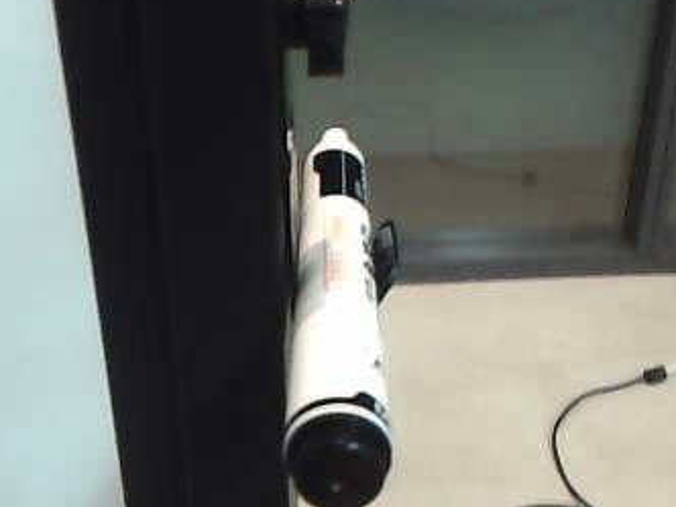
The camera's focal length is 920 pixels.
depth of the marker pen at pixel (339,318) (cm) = 15.1
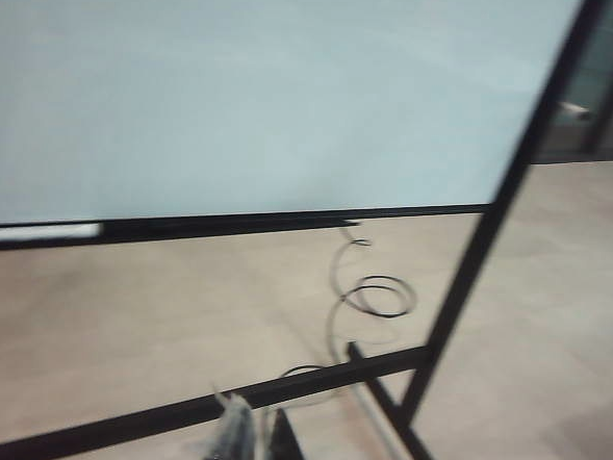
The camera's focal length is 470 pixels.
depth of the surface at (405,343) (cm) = 147.4
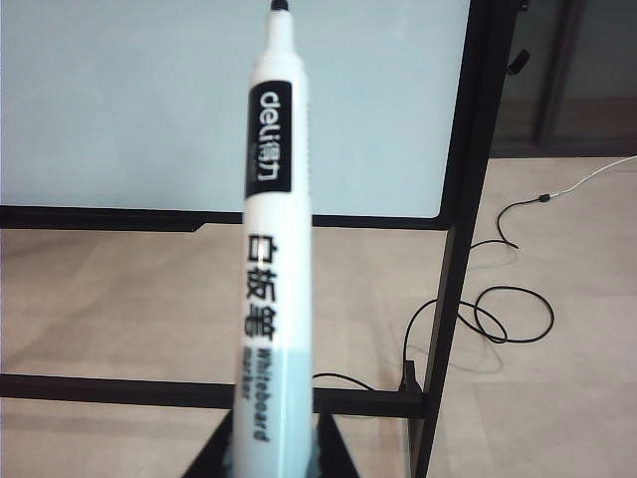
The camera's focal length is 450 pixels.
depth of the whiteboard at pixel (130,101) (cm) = 46.3
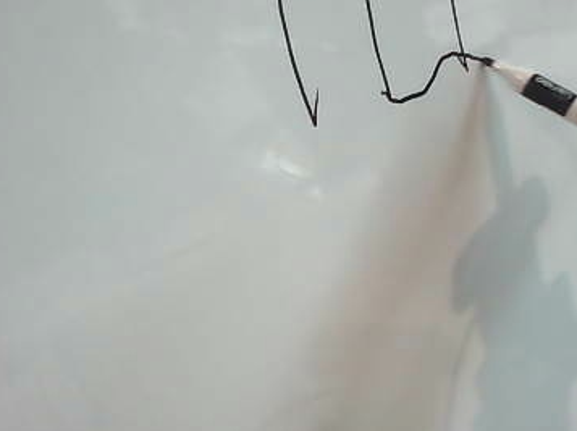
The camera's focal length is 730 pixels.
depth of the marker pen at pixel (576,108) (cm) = 41.1
